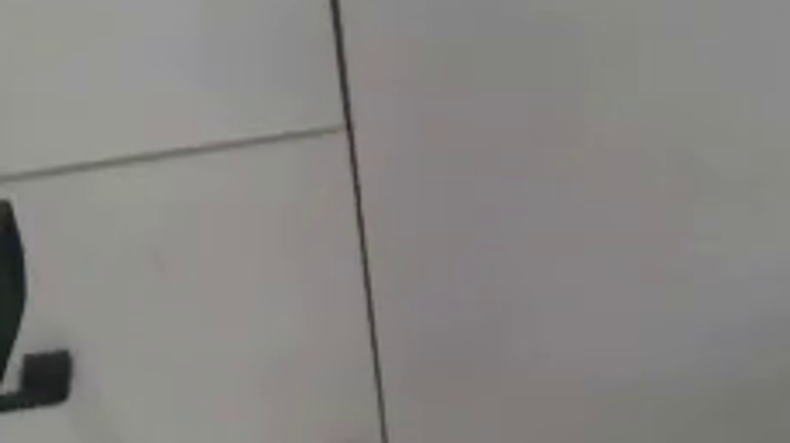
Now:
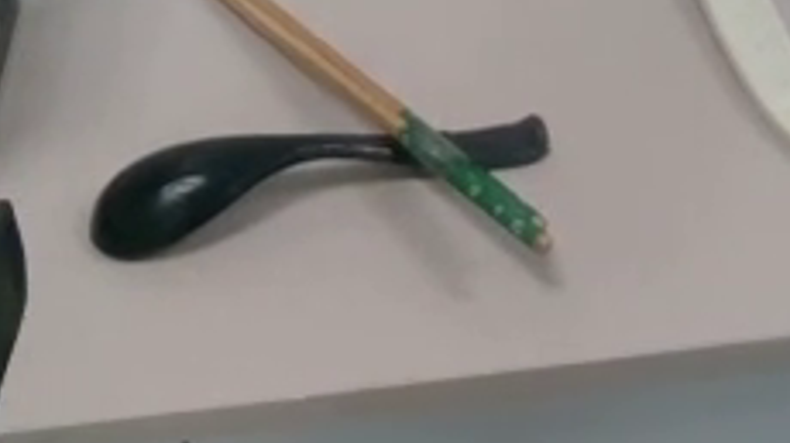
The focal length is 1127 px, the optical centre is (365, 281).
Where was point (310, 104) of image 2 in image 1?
out of view
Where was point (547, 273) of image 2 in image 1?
out of view
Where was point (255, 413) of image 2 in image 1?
out of view
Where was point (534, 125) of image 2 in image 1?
out of view
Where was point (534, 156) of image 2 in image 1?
out of view
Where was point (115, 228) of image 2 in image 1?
out of view
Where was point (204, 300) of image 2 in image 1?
out of view
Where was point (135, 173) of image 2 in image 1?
out of view
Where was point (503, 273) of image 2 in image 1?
out of view
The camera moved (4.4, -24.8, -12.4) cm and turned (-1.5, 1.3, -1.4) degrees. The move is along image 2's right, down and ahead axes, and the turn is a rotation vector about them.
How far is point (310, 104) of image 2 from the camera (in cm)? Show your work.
In image 1: out of view, so can't triangulate
Estimated depth: about 43.1 cm
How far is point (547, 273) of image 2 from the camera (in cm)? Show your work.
In image 1: out of view, so can't triangulate
Estimated depth: about 37.4 cm
